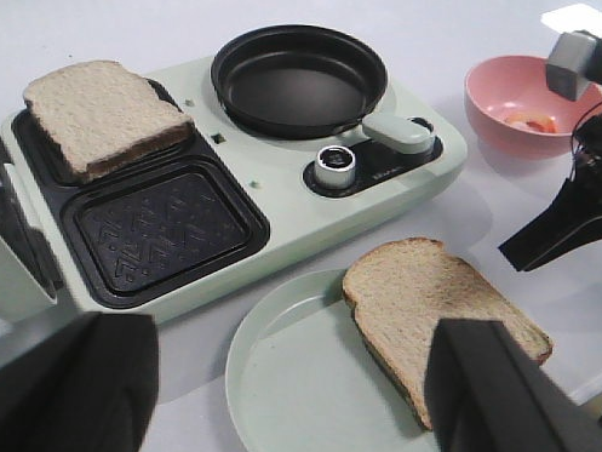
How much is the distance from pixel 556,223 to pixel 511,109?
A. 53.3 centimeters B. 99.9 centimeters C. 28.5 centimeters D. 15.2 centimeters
C
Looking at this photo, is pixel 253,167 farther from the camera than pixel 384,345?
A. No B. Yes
B
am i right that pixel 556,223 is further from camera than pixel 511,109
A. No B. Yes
A
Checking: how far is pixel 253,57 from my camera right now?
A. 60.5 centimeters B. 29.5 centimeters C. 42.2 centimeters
A
